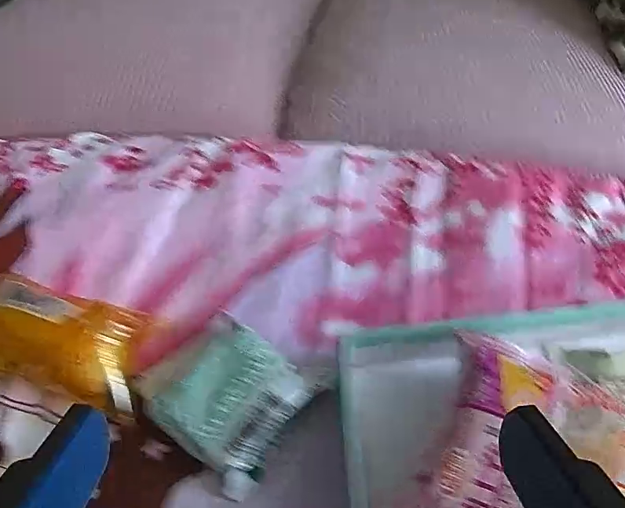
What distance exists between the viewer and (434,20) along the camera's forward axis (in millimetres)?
516

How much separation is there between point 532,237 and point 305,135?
0.715 feet

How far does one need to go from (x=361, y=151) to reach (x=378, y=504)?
25.1 cm

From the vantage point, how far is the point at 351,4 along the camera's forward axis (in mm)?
607

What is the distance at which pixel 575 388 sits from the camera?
0.589 ft

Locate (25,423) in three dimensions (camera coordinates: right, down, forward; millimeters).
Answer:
(-155, 91, 216)

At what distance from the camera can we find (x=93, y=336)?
0.704 feet

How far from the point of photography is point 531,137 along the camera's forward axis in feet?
1.208

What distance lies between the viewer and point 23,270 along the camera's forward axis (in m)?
0.274

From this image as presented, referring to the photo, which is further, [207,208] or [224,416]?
[207,208]

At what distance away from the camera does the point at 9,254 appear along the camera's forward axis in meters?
0.283

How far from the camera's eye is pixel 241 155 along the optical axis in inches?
13.62

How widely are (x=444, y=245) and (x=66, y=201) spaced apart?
0.865ft

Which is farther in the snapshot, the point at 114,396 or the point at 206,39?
the point at 206,39

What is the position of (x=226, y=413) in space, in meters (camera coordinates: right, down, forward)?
(-0.037, 0.069, 0.199)

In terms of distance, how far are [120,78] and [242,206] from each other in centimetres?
27.1

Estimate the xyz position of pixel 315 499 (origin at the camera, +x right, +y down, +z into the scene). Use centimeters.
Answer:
(0.2, 11.0, 19.6)

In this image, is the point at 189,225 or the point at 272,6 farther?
the point at 272,6

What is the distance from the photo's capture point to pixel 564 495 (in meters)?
0.075

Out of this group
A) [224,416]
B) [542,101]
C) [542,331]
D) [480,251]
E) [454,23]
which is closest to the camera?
[224,416]

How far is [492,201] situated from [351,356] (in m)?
0.157

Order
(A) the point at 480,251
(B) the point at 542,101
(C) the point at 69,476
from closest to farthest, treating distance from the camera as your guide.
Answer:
(C) the point at 69,476
(A) the point at 480,251
(B) the point at 542,101

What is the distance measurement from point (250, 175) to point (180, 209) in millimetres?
54
